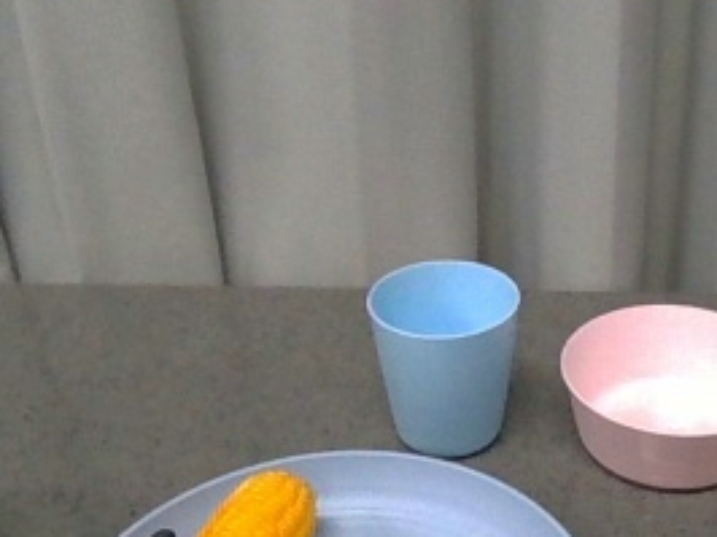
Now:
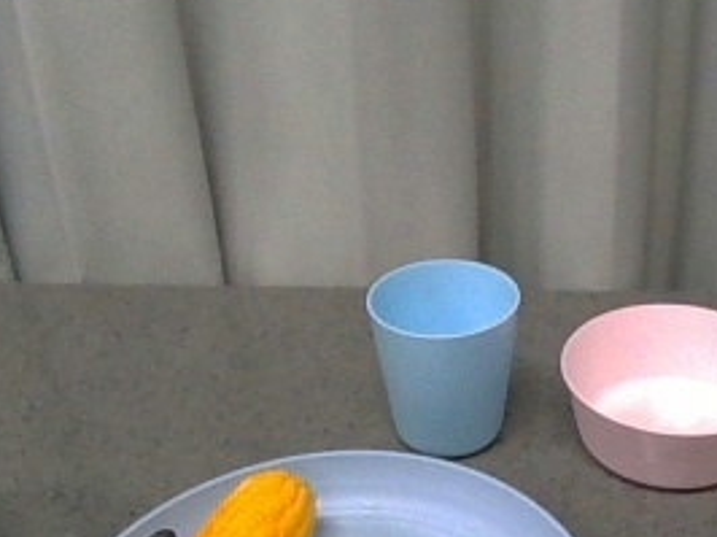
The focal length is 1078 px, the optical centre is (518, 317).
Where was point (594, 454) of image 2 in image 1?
[593, 455]
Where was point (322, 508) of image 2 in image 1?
[322, 508]
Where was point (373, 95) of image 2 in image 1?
[373, 96]
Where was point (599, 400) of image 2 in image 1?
[599, 401]
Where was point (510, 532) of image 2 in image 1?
[510, 533]
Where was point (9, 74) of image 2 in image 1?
[9, 74]
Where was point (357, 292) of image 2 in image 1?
[357, 293]
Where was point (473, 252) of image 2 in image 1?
[472, 252]
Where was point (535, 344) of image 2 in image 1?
[534, 344]
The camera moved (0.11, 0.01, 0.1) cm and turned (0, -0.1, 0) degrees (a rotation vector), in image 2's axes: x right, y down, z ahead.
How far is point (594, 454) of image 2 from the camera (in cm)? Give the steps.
Match in image 1: (593, 455)
Lens distortion: small
Without the rotation = (593, 455) rotated by (0, 0.1, 0) degrees = (595, 455)
Shift in x = 595 − 594 = 1 px, too small to triangulate
Estimated depth ≈ 55.3 cm
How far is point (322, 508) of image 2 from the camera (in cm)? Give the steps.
Match in image 1: (322, 508)
Lens distortion: small
Without the rotation = (322, 508) rotated by (0, 0.1, 0) degrees = (324, 508)
Shift in x = 324 − 322 = 2 px, too small to triangulate
Estimated depth ≈ 50.9 cm
